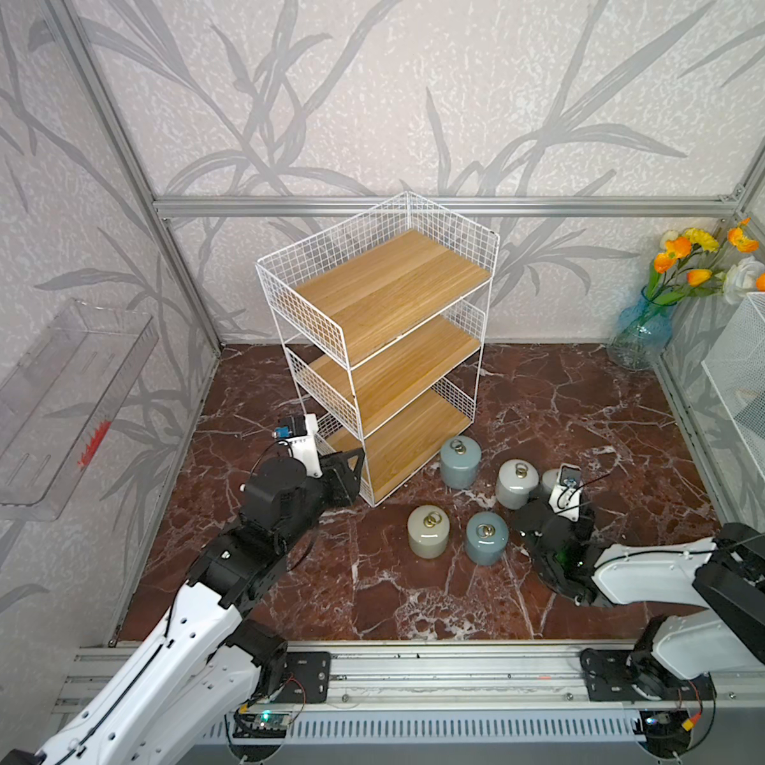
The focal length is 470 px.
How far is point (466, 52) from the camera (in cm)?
78.0
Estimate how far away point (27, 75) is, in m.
0.680
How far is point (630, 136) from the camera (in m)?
0.883
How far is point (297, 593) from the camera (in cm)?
83.6
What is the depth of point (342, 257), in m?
0.778
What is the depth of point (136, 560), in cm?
93.0
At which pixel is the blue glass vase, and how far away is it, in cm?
(642, 335), 111.1 cm
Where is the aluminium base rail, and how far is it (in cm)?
(368, 679), 76.3 cm
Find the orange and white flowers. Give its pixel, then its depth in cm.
(743, 275), 85.8 cm
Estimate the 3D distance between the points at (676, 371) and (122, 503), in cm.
131.0
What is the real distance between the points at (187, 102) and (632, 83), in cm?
78.1
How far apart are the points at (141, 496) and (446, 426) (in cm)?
64.9
